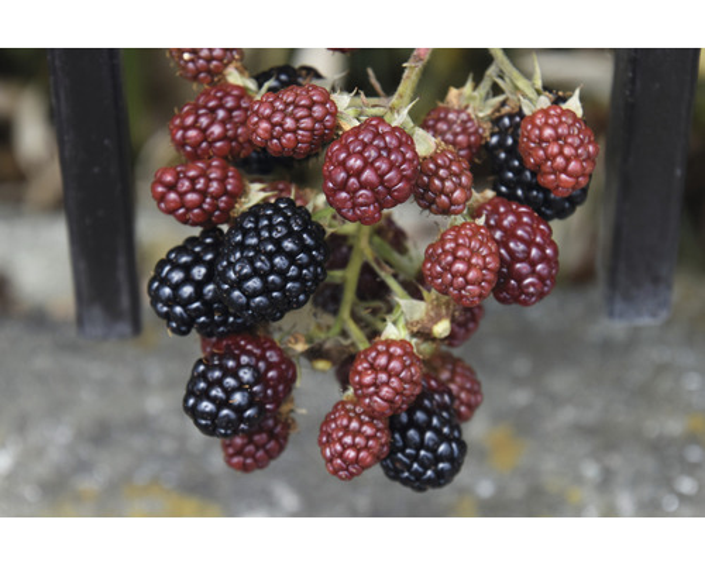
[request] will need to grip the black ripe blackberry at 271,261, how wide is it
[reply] 0.7 inches.
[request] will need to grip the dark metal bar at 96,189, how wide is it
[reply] 0.6 inches.
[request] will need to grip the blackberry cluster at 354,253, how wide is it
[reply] 3.4 inches.
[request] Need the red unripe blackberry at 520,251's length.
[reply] 0.8 inches.
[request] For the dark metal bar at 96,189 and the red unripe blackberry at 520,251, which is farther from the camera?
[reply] The dark metal bar.
